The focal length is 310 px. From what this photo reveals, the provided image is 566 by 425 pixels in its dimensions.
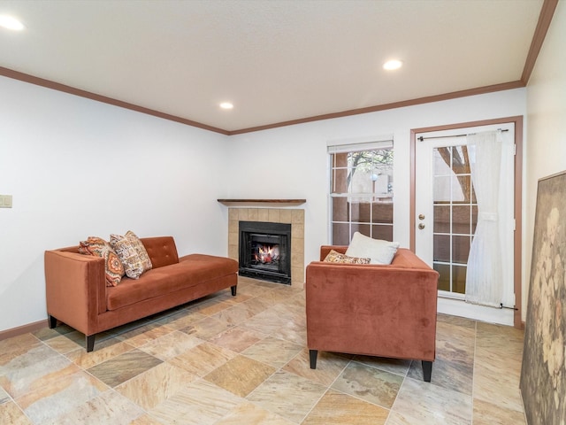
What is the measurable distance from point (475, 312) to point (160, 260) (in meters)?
3.60

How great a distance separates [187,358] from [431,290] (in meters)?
1.88

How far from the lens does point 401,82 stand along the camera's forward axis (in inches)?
118

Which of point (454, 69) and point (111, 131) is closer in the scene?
point (454, 69)

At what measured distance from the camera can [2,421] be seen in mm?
1704

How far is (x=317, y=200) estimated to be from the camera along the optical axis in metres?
4.27

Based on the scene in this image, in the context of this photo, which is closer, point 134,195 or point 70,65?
point 70,65

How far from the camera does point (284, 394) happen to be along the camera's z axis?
6.44 ft

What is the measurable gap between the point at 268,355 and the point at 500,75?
322 cm

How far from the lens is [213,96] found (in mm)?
3396

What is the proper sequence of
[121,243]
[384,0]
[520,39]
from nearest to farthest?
[384,0], [520,39], [121,243]

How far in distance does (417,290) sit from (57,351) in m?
2.85

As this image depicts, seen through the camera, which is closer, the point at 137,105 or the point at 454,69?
the point at 454,69

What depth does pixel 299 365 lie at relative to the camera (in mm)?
2301

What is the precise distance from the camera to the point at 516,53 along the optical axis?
7.86 feet

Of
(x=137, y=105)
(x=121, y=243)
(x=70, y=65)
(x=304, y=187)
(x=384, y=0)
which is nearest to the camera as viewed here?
(x=384, y=0)

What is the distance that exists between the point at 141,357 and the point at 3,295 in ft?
4.85

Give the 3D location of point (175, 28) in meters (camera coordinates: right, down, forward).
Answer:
(-0.73, -1.25, 2.08)

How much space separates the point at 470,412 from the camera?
5.91 feet

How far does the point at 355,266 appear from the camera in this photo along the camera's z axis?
2115 millimetres

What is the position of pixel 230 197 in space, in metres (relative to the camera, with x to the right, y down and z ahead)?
(-0.89, -0.25, 5.18)

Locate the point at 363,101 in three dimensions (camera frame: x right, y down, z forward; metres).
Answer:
(0.93, -1.29, 3.56)

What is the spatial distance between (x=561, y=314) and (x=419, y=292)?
747 mm
